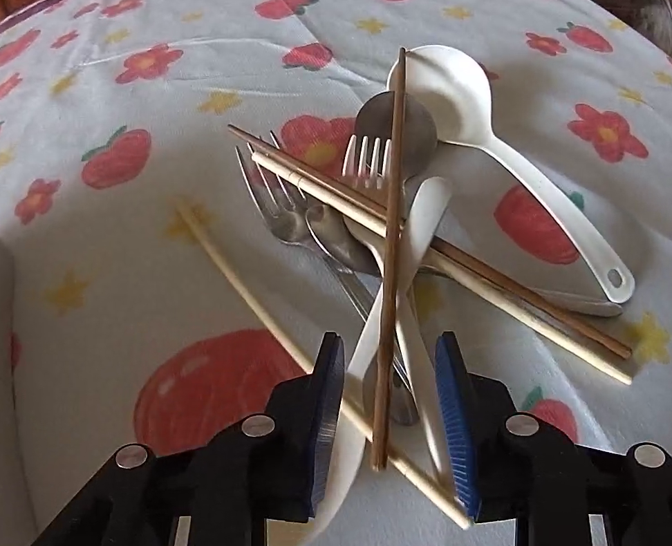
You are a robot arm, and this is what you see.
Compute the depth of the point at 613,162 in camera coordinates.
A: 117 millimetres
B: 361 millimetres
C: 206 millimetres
C

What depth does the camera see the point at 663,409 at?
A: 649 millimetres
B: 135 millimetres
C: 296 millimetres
B

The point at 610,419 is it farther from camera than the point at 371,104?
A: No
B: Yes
A

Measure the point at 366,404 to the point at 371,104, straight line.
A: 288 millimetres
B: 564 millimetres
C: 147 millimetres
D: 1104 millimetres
C

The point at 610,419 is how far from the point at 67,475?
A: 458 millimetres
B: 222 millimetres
B

